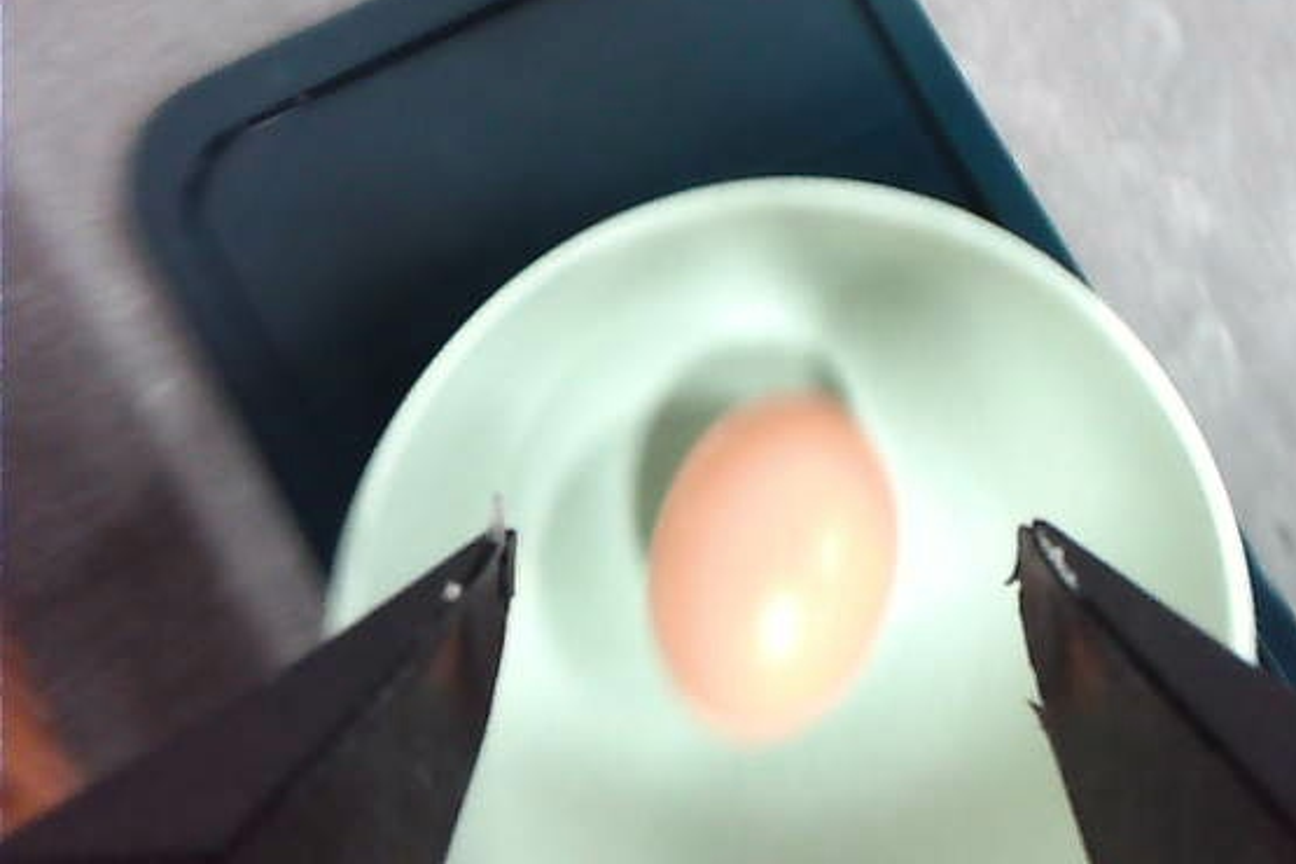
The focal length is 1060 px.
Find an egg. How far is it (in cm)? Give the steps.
Position in the image: (776, 531)
Edges: (650, 568), (893, 568)
Apparent span = 893 - 650 = 243 px
Real span ≈ 4.6 cm
Depth = focal length * real span / apparent span = 1060 * 4.6 / 243 = 20.1 cm
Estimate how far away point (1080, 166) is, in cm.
23.8
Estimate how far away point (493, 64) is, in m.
0.23
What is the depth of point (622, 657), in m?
0.21
